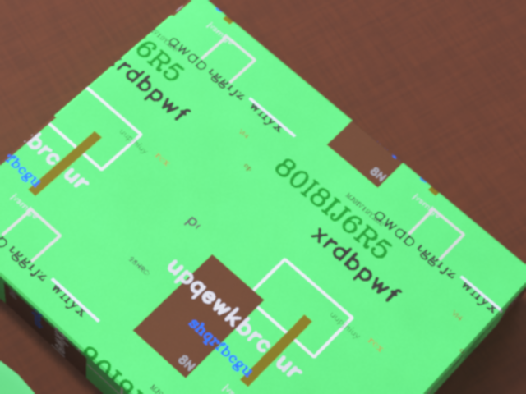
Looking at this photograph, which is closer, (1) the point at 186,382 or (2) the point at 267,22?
(1) the point at 186,382

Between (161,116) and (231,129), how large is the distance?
2.4 cm

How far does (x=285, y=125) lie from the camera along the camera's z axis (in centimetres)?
55.6

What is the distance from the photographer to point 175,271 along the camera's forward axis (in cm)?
52.8

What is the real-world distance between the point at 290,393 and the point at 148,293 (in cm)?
5.5

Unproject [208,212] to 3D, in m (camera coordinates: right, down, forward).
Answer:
(-0.018, 0.005, 0.538)

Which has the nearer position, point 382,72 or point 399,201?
point 399,201

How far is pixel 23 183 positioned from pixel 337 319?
11.1 centimetres

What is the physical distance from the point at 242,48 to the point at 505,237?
0.112 m

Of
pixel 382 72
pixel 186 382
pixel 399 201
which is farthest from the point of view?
pixel 382 72

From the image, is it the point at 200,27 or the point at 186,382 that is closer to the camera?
the point at 186,382

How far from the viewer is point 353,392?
1.693ft

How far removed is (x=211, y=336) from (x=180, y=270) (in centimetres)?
2.4

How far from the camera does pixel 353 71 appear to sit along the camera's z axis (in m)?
0.594

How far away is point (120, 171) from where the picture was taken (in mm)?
542

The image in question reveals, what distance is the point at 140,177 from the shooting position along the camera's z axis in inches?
21.31

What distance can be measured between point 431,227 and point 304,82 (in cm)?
6.8

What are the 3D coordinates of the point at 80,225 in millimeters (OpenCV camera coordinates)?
(-59, 9, 532)

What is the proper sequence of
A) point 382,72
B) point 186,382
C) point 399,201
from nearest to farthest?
point 186,382
point 399,201
point 382,72

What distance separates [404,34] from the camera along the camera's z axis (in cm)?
60.3

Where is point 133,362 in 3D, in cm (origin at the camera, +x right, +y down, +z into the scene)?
(-4.0, 5.2, 51.3)

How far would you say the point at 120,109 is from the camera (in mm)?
552

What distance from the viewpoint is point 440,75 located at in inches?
23.49
